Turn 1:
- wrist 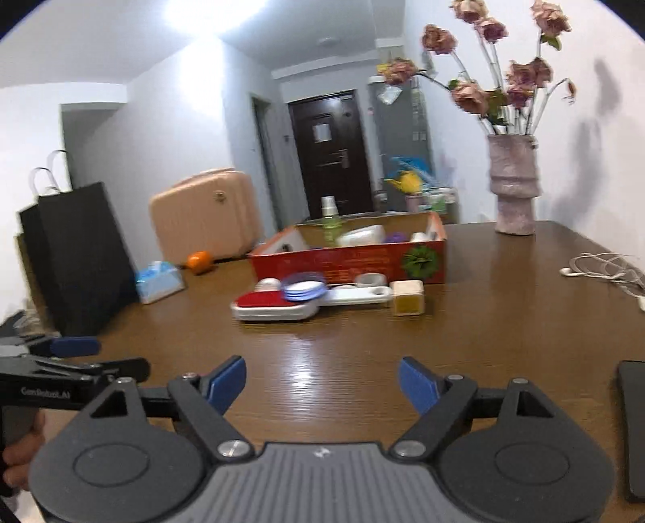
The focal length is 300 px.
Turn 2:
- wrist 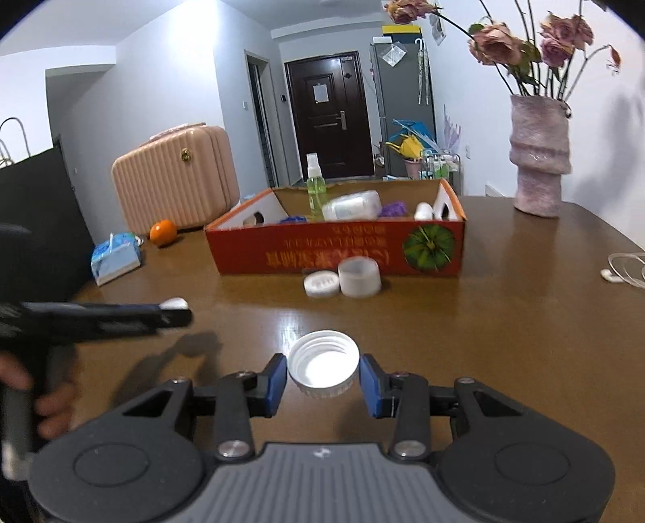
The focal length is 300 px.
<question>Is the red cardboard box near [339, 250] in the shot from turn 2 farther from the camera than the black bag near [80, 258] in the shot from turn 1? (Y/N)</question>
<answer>N</answer>
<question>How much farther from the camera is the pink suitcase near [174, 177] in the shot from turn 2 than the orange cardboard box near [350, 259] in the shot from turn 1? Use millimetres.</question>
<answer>115</answer>
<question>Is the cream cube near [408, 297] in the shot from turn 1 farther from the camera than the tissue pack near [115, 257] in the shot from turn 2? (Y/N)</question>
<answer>N</answer>
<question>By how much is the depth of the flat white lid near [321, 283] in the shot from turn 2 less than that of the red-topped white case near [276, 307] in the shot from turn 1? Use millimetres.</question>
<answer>83</answer>
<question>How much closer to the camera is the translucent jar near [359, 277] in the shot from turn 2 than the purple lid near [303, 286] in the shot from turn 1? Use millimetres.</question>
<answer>123</answer>
